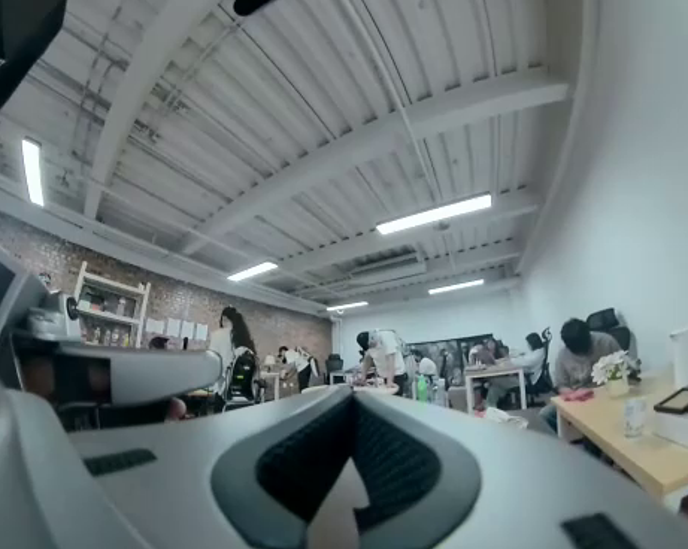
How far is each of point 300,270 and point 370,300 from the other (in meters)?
2.267

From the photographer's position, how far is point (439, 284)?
5024mm

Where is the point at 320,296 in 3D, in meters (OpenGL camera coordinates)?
(-0.610, -0.552, -5.715)

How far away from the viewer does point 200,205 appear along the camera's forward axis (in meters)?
2.859

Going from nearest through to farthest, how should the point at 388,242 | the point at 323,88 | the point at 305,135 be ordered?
the point at 323,88
the point at 305,135
the point at 388,242

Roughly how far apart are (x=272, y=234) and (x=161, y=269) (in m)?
2.196

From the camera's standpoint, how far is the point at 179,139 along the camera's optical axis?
5.997 feet

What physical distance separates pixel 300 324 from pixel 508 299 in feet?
17.685

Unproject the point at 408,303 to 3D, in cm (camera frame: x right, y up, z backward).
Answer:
(163.1, -74.6, -557.4)

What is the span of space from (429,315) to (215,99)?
219.42 inches

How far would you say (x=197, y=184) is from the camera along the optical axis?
2.465m

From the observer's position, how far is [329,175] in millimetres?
2094

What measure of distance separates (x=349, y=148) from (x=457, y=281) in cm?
419.9

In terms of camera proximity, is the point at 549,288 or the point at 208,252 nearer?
the point at 549,288

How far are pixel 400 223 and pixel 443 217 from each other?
0.464 m

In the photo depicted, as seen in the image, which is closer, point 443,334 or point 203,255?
point 203,255

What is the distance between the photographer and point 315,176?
2.107 metres

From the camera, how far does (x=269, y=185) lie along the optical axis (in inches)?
94.30

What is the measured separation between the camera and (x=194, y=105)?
59.96 inches

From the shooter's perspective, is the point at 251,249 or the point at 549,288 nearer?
the point at 549,288

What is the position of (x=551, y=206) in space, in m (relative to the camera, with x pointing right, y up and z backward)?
(2.746, 0.904, -2.256)

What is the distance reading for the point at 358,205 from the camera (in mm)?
3021

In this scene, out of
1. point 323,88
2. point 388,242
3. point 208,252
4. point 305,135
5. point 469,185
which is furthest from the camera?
point 208,252
